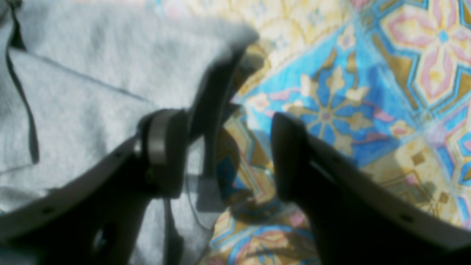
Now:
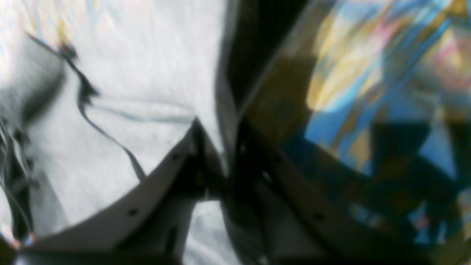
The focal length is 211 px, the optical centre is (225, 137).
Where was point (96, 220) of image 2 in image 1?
on the gripper
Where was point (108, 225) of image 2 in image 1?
on the gripper
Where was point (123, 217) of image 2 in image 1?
on the gripper
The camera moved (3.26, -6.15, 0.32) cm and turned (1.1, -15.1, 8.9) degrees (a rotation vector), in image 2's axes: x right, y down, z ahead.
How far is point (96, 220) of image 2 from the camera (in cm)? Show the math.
Same point in image 1: it moves with the camera, so can't triangulate
Estimated depth ~ 5.3 cm
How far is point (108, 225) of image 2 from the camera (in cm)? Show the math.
Same point in image 1: it moves with the camera, so can't triangulate
Estimated depth ~ 5.1 cm
